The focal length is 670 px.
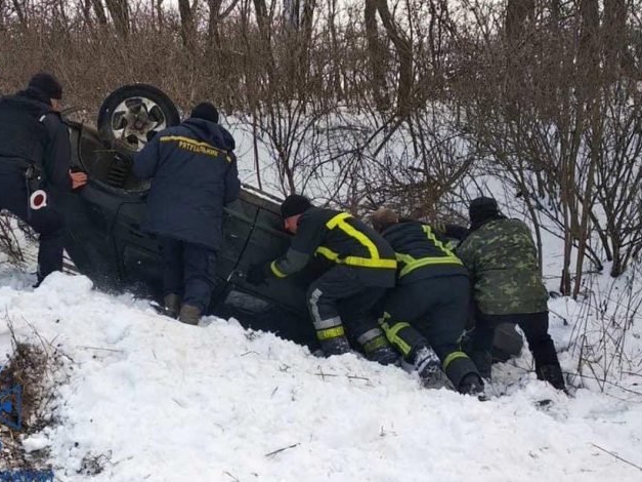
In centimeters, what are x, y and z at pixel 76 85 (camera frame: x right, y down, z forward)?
(-362, -229, 978)

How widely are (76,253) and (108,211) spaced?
1.46 feet

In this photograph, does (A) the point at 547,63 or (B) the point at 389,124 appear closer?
(A) the point at 547,63

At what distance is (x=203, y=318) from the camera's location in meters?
4.70

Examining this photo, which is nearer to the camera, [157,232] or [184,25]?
[157,232]

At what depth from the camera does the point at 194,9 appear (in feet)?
31.7

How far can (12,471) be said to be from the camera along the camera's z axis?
2.81m

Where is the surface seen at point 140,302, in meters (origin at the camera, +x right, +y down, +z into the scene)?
(-1.30, 0.44, 4.78)

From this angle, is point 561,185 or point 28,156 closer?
point 28,156

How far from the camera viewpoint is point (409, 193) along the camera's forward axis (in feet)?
25.9

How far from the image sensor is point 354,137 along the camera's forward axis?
8.71 metres

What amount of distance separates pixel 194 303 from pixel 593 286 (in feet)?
15.0

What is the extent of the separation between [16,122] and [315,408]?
8.88ft

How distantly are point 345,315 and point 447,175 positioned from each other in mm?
3411

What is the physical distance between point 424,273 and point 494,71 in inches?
113

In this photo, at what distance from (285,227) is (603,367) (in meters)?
2.59

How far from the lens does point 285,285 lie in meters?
4.88

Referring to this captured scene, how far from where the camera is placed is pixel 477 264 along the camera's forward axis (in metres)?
4.92

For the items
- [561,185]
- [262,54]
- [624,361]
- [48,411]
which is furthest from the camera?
[262,54]

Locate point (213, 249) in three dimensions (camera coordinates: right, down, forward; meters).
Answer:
(-0.74, 0.06, 4.61)

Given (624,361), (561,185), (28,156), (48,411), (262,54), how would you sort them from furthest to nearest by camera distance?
(262,54) → (561,185) → (624,361) → (28,156) → (48,411)

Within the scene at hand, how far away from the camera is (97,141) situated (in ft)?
16.5

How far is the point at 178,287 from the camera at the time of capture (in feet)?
15.5
